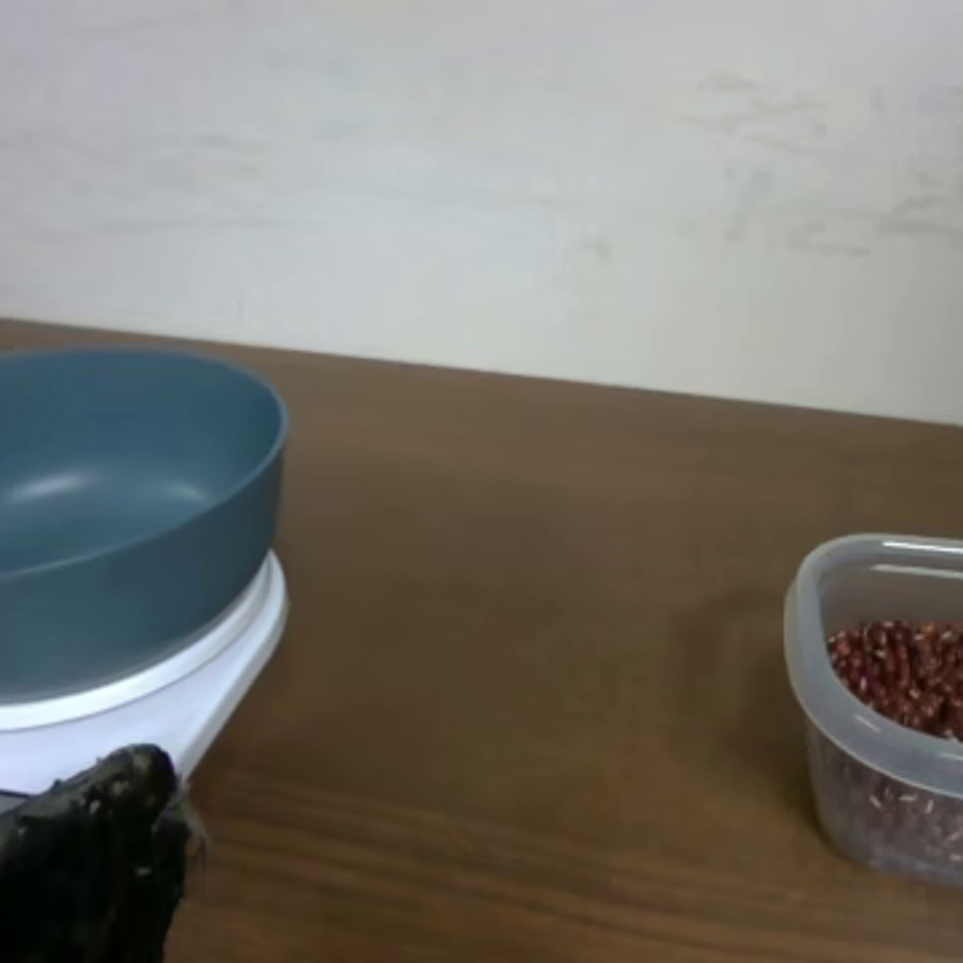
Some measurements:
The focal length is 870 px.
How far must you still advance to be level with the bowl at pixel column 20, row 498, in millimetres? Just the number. 250
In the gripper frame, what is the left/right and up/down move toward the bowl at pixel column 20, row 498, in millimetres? 246 to the left / 85 down
